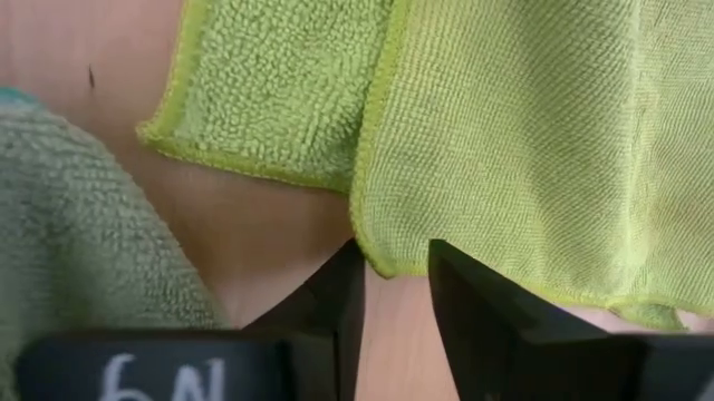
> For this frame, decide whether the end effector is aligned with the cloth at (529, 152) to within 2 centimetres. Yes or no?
No
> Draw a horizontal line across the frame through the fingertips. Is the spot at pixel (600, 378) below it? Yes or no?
Yes
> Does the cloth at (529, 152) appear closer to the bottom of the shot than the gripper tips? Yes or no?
No
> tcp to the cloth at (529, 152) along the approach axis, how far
2.8 centimetres
